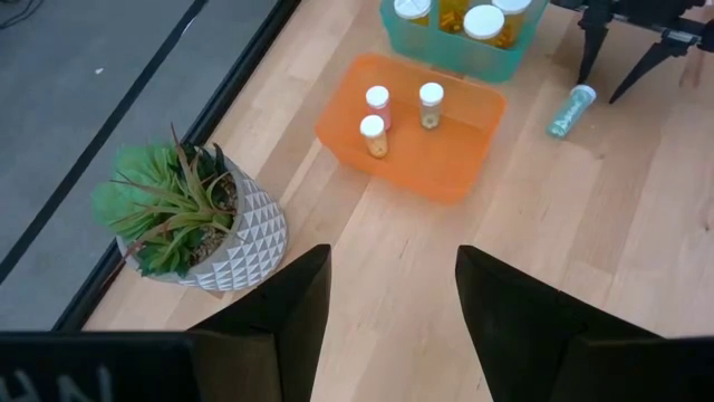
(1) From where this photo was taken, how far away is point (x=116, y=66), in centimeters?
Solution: Estimated at 179.6 centimeters.
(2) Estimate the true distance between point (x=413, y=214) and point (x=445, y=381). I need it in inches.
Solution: It comes to 7.1 inches.
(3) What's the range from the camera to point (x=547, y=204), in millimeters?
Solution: About 406 millimeters.
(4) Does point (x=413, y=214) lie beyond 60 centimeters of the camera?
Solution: no
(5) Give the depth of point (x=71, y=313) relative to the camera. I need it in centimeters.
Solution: Point (x=71, y=313) sits about 45.0 centimeters away.
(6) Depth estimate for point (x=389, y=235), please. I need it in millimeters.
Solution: Somewhere near 424 millimeters.
